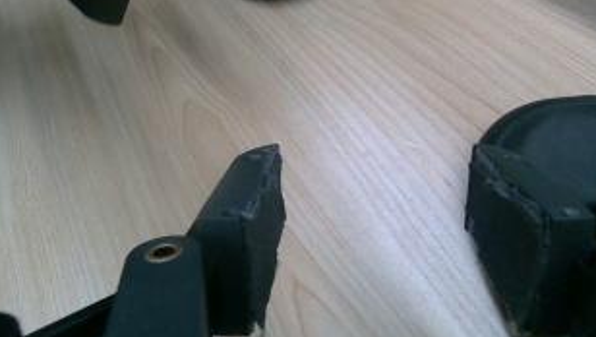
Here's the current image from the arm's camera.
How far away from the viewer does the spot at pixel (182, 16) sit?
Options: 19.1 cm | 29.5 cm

29.5 cm

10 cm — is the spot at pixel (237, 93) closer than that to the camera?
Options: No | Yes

No

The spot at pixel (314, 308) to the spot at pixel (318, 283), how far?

1.0 cm

